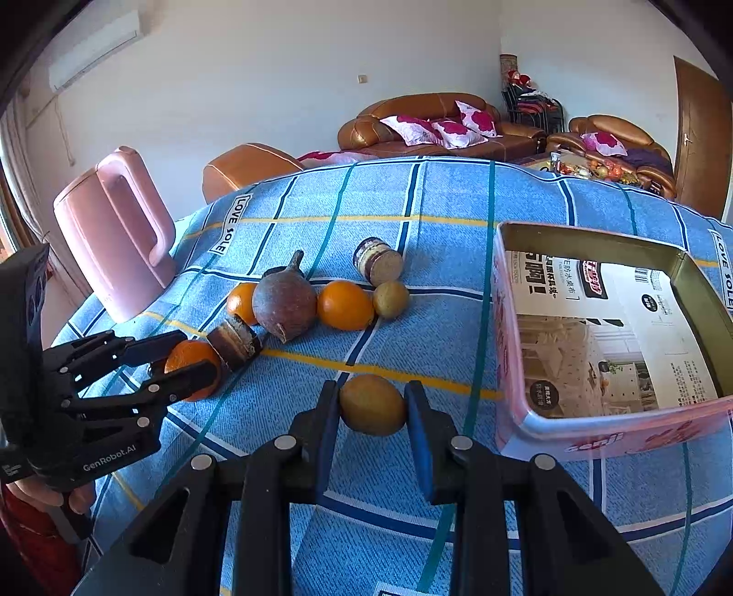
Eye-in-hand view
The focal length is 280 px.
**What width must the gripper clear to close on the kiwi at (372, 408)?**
2.6 cm

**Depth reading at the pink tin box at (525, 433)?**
9.0 cm

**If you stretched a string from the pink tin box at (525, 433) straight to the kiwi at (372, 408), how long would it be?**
6.2 cm

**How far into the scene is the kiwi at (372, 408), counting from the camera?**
10.6 cm

